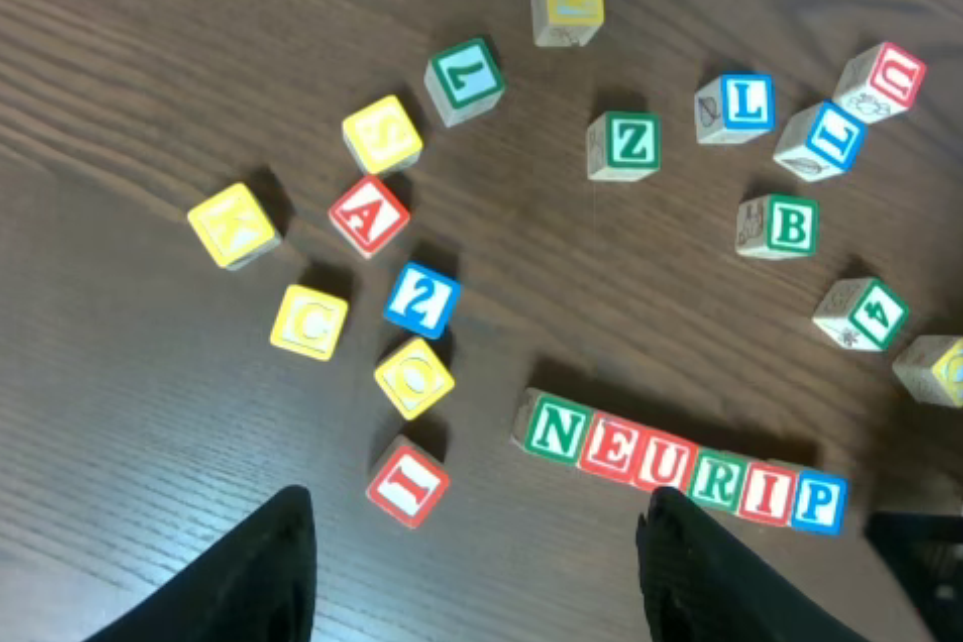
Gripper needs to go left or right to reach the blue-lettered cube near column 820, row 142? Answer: Right.
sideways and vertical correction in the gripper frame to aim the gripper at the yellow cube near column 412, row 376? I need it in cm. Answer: Left by 2.9 cm; down by 10.5 cm.
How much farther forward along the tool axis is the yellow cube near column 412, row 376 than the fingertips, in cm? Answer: About 19.8 cm.
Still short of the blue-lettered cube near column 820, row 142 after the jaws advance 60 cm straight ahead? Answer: No.
